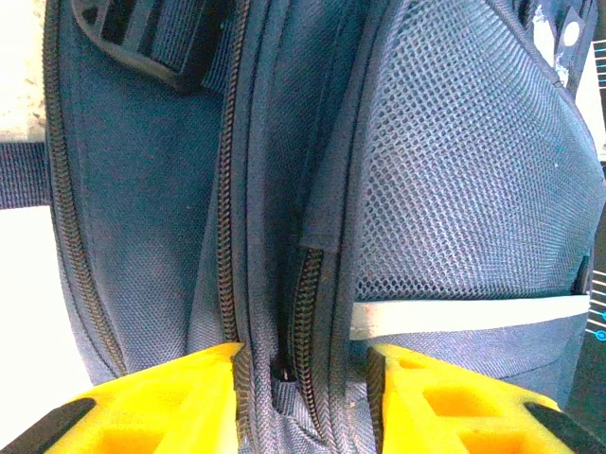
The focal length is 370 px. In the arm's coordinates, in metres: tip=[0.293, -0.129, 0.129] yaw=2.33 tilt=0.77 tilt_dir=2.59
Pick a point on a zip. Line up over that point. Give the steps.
Zip: at (306, 292)
Spot straight below the gripper: (307, 361)
Gap right in the picture ≈ 0.001 m
Gap up in the picture ≈ 0.018 m
Picture right, in the arm's axes = (cos(yaw), sin(yaw)) = (cos(2.33), sin(2.33)) = (-0.688, 0.725)
Picture up, in the arm's axes = (-sin(yaw), cos(yaw)) = (-0.725, -0.688)
Move = gap right * picture right + gap up * picture up = 0.001 * (-0.688, 0.725) + 0.018 * (-0.725, -0.688) = (-0.014, -0.012) m
New position = tip + move = (0.293, -0.129) + (-0.014, -0.012) = (0.279, -0.141) m
Distance to move = sqrt((-0.014)^2 + (-0.012)^2) = 0.018 m
Lined up to begin with (within 0.02 m)? 0.018 < 0.02, so yes
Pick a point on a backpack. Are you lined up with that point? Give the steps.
Backpack: at (310, 182)
Spot straight below the gripper: (307, 361)
Gap right in the picture ≈ 0.010 m
Gap up in the picture ≈ 0.043 m
Picture right, in the arm's axes = (cos(yaw), sin(yaw)) = (cos(2.33), sin(2.33)) = (-0.688, 0.725)
Picture up, in the arm's axes = (-sin(yaw), cos(yaw)) = (-0.725, -0.688)
Move = gap right * picture right + gap up * picture up = 0.010 * (-0.688, 0.725) + 0.043 * (-0.725, -0.688) = (-0.038, -0.022) m
New position = tip + move = (0.293, -0.129) + (-0.038, -0.022) = (0.255, -0.151) m
Distance to move = sqrt((-0.038)^2 + (-0.022)^2) = 0.044 m
Lined up (within 0.02 m)? 0.044 >= 0.02, so no
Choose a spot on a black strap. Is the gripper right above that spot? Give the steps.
Black strap: at (24, 170)
Spot straight below the gripper: (307, 361)
Gap right in the picture ≈ -0.040 m
Gap up in the picture ≈ 0.041 m
Picture right, in the arm's axes = (cos(yaw), sin(yaw)) = (cos(2.33), sin(2.33)) = (-0.688, 0.725)
Picture up, in the arm's axes = (-sin(yaw), cos(yaw)) = (-0.725, -0.688)
Move = gap right * picture right + gap up * picture up = -0.040 * (-0.688, 0.725) + 0.041 * (-0.725, -0.688) = (-0.002, -0.057) m
New position = tip + move = (0.293, -0.129) + (-0.002, -0.057) = (0.291, -0.186) m
Distance to move = sqrt((-0.002)^2 + (-0.057)^2) = 0.057 m
Lined up (within 0.02 m)? 0.057 >= 0.02, so no
